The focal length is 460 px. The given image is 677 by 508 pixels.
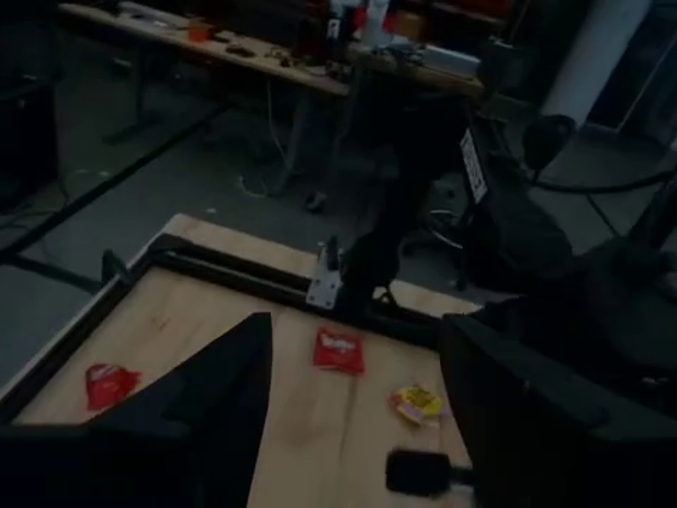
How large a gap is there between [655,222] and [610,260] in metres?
0.452

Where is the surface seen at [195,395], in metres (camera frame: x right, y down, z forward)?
(-0.021, 0.020, 0.064)

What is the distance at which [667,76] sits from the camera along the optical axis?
5.121m

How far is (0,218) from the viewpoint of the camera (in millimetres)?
2046

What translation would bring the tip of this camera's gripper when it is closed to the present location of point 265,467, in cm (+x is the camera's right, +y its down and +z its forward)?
(-9.5, 24.2, 44.2)

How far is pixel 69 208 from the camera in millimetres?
2261

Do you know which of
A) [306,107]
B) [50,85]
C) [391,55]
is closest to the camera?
[50,85]

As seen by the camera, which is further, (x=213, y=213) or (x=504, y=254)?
(x=213, y=213)

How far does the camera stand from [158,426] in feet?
0.182

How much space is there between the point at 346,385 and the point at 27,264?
1.768 m

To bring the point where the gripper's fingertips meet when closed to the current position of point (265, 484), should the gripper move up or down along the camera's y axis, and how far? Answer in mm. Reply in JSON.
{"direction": "down", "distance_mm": 254}

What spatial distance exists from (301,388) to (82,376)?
0.298 metres

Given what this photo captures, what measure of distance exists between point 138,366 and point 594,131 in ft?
20.509

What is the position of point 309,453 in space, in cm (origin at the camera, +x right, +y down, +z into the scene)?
(-3.8, 25.8, 58.5)

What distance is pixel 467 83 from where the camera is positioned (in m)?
2.595

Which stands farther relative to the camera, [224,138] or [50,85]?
[224,138]

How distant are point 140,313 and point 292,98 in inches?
108.74

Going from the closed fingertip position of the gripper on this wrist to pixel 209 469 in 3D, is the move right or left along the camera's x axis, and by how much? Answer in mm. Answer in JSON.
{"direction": "left", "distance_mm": 23}

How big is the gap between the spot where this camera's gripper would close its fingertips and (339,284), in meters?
0.750

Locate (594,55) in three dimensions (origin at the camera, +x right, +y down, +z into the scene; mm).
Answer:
(2598, -2017, 4740)

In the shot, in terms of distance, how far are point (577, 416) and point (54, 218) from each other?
2.543 meters

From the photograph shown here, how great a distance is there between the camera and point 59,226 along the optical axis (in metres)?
2.118

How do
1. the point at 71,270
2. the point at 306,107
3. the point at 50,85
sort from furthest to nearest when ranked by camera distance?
the point at 306,107, the point at 50,85, the point at 71,270

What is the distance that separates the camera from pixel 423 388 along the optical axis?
73.7cm

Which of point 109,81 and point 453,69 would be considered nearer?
point 453,69

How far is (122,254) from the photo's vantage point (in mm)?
2076

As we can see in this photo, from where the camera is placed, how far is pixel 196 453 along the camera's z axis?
0.186 feet
